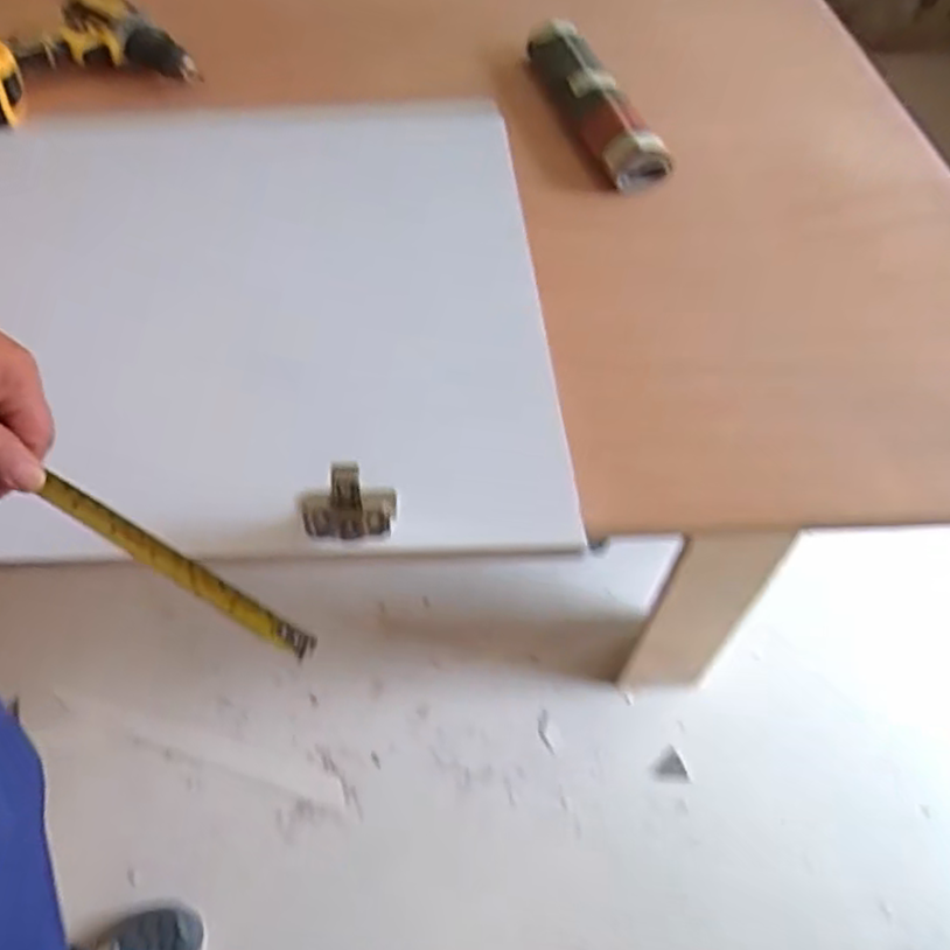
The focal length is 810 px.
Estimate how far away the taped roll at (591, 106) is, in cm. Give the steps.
Edge pixels: (534, 31), (652, 185)
True size ~ 19.4 cm
Apparent size = sqrt((652 - 534)**2 + (185 - 31)**2) = 194 px
Depth = focal length * true size / apparent size = 810 * 19.4 / 194 = 81.0 cm
